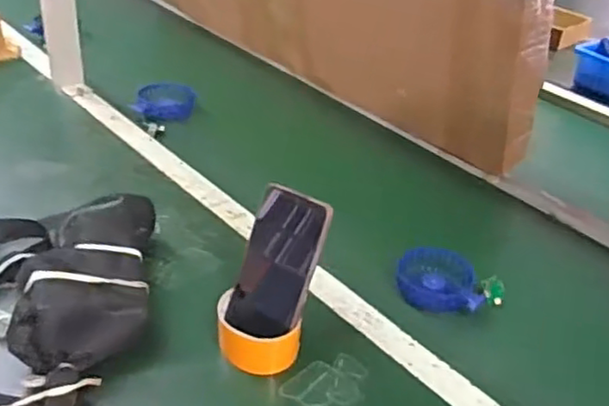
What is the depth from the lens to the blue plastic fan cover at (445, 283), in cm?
76.9
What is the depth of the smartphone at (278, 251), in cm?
64.6
